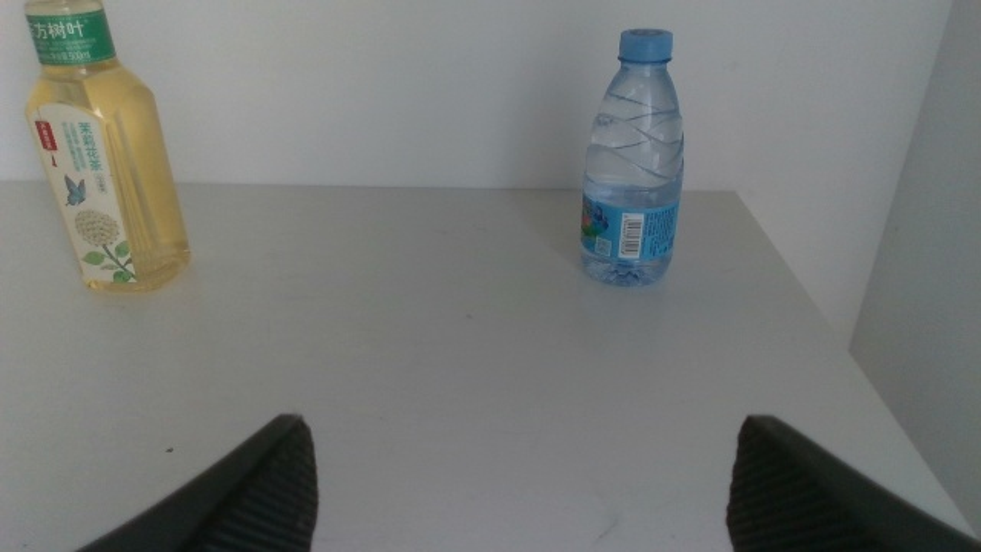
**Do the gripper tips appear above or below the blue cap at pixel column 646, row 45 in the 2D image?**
The gripper tips appear below the blue cap at pixel column 646, row 45 in the 2D image.

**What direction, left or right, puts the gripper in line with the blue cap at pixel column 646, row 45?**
Right, judging by the image.

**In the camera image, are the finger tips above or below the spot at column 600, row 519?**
In the camera image, the finger tips are above the spot at column 600, row 519.

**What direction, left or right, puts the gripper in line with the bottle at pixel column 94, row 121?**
Left, judging by the image.

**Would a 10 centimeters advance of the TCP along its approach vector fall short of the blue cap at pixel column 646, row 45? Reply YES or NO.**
YES

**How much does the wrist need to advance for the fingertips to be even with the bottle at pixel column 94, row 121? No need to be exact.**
12 inches forward.

